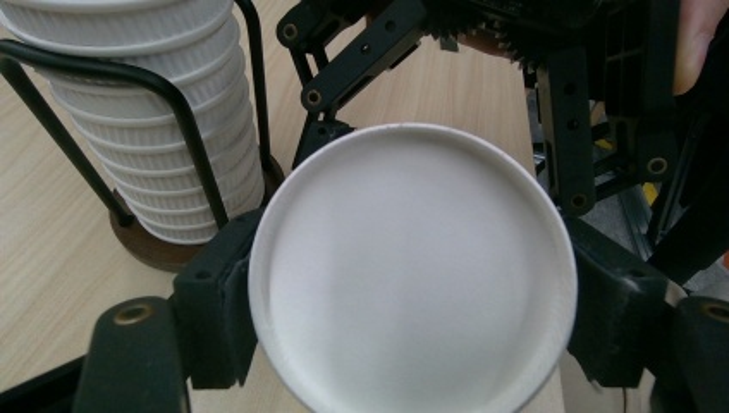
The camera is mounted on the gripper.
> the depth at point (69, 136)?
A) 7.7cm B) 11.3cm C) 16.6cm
C
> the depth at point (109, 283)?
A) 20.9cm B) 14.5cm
A
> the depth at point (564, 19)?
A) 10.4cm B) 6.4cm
A
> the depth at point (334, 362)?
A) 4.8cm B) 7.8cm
B
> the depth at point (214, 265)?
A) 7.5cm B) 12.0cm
A
